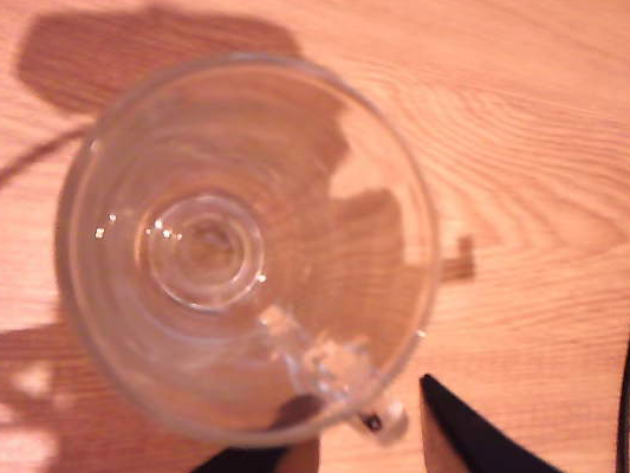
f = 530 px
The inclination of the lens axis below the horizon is 73 deg.
